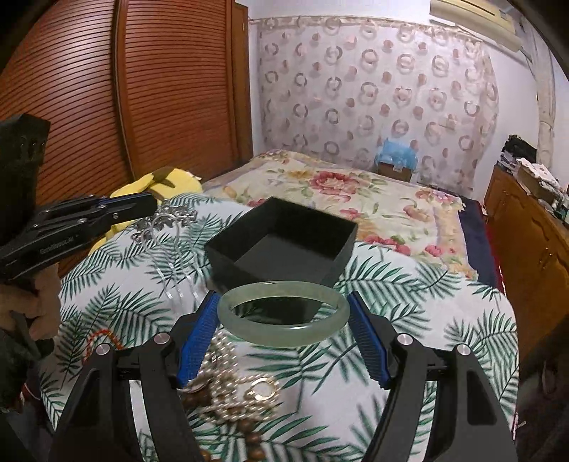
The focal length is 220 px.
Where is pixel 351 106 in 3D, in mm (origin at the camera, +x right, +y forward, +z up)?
(612, 1631, 1195)

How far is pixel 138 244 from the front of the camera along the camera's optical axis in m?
0.320

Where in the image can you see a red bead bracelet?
(103, 338)

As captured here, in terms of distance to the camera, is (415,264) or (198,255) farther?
(198,255)

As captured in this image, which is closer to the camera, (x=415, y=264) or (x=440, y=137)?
(x=415, y=264)

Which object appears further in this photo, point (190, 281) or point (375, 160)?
point (375, 160)

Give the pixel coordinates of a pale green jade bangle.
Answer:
[283,323]

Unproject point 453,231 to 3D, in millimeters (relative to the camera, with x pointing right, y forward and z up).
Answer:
(786, 788, 40)

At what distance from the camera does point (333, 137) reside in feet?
6.194

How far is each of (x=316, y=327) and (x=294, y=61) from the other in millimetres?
2270

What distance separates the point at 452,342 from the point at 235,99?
1.459 m

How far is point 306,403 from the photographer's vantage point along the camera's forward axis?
0.146 meters

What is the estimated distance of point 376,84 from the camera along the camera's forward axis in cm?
141.2

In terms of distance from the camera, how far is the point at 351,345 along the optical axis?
0.615ft

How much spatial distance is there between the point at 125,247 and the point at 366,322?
39.4cm

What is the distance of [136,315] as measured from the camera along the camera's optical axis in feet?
0.698

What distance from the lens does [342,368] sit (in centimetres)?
17.0

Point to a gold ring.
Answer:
(263, 389)

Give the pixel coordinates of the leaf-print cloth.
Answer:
(409, 320)

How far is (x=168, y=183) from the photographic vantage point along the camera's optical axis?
670 mm

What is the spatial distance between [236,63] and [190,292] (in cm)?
138.4
